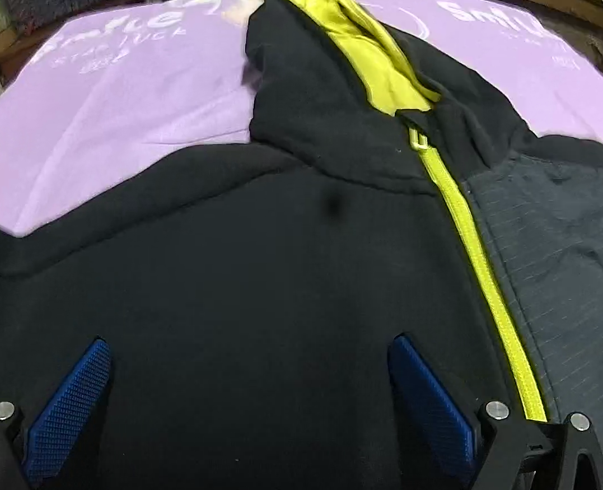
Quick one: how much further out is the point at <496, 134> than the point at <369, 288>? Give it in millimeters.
In this image, the point at <496, 134> is behind the point at <369, 288> by roughly 50 millimeters.
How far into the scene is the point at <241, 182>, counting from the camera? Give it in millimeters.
The distance between the lens and the point at <241, 182> is 153 millimeters.
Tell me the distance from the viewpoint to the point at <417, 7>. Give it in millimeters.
From where the picture was taken, the point at <417, 7> is about 367 millimeters away.
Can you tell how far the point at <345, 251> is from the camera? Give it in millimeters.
Seen from the camera, the point at <345, 251> lies at a depth of 133 millimeters.
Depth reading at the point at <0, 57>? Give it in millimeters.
In this image, the depth of the point at <0, 57> is roughly 728 millimeters.
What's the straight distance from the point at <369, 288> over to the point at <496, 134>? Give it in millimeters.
A straight line from the point at <369, 288> to the point at <496, 134> would be 132 millimeters long.
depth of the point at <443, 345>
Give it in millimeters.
The camera's distance to the point at <443, 345> comes out to 111 millimeters.
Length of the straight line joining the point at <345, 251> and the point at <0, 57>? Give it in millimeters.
The direct distance between the point at <345, 251> and the point at <0, 57> works out to 1387 millimeters.
